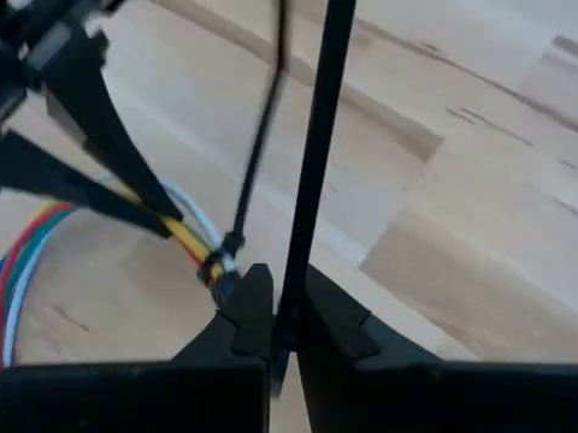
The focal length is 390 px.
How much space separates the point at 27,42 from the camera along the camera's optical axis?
0.123 m

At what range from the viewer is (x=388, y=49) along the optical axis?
0.793 ft

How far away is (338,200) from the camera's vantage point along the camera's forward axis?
0.716ft

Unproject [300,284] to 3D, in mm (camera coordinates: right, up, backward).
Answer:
(2, -15, -89)

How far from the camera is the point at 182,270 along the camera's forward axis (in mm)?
216

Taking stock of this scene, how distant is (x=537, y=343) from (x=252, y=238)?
145 millimetres

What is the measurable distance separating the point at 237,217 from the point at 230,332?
0.158 meters

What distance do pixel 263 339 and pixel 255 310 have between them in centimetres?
1.0

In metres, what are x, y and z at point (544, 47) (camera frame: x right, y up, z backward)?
(0.142, 0.095, -0.231)

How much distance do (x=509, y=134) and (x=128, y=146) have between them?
0.194 m

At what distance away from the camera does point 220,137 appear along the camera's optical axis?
0.237 meters

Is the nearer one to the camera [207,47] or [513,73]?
[513,73]

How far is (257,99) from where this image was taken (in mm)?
242

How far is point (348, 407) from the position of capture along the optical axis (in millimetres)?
63

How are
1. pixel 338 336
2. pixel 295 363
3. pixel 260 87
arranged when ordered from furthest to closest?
1. pixel 260 87
2. pixel 295 363
3. pixel 338 336

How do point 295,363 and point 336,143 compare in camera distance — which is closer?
point 295,363

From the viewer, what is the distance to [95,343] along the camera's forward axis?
0.686 feet

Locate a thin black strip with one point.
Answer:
(312,143)
